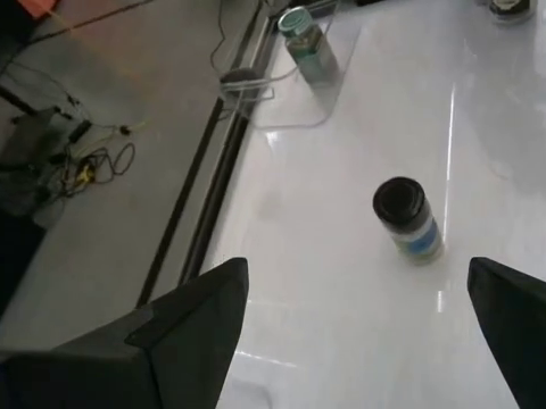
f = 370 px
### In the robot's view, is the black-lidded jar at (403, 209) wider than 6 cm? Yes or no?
No

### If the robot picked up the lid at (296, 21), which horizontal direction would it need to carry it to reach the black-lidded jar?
Right

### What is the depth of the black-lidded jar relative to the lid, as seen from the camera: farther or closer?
Closer

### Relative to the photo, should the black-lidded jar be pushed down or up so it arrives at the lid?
Up

